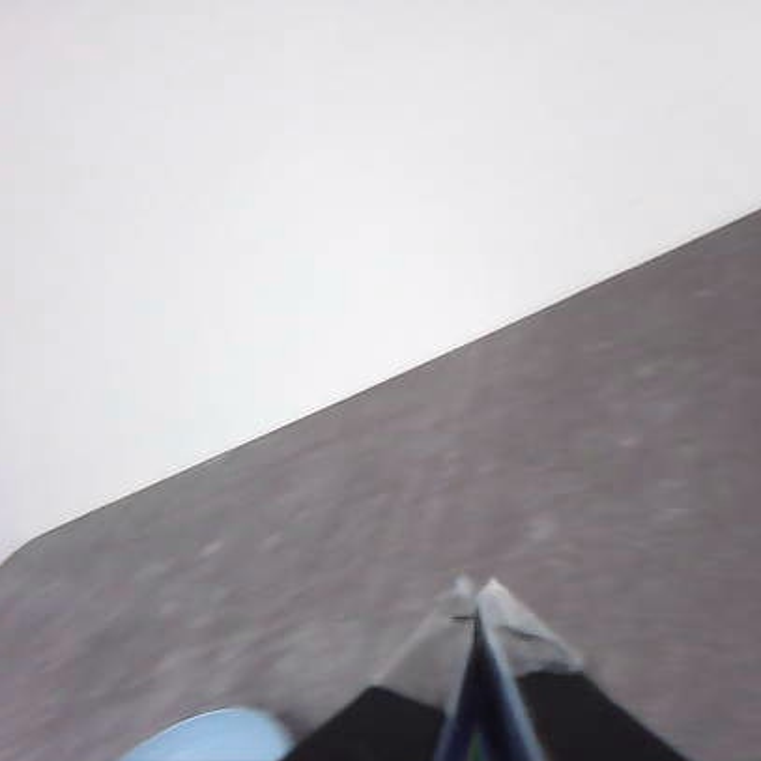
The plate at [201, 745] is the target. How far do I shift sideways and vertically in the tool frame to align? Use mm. 164 mm left, then 275 mm down
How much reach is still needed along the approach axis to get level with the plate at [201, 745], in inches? approx. 11.4 in
